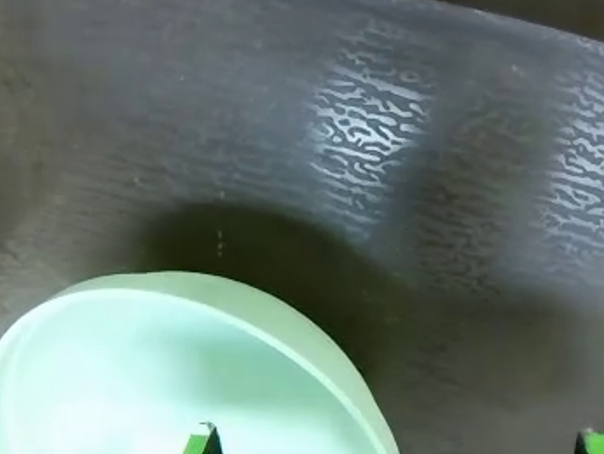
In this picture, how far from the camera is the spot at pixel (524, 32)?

14.5 centimetres

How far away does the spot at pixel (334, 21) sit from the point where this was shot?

15.4 centimetres

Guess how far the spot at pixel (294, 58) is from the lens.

15.8 centimetres

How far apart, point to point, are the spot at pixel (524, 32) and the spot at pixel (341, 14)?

4.6 centimetres

